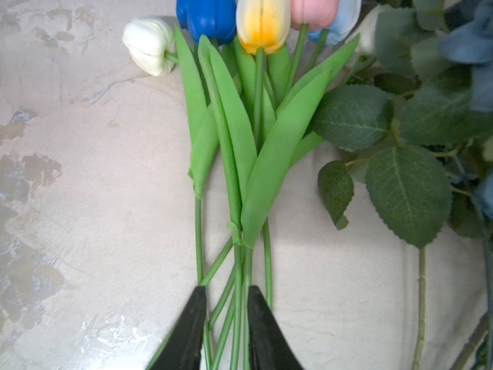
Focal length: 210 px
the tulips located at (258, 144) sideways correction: 2 cm to the right.
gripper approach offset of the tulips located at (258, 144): 7 cm.
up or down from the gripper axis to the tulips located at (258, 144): Up.
